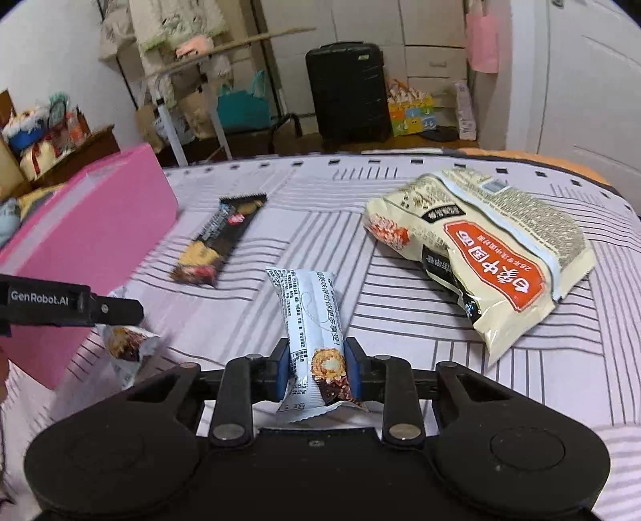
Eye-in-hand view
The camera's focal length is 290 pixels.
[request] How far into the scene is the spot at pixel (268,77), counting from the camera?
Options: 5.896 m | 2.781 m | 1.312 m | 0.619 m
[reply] 1.312 m
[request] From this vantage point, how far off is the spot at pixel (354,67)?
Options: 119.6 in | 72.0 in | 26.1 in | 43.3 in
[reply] 43.3 in
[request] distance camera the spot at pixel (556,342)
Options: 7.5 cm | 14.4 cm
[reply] 14.4 cm
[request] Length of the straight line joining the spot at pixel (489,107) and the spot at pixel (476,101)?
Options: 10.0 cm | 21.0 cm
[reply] 21.0 cm
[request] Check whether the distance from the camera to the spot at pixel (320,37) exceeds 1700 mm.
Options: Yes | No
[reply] No
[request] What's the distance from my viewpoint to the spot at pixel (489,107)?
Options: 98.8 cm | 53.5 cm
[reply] 98.8 cm
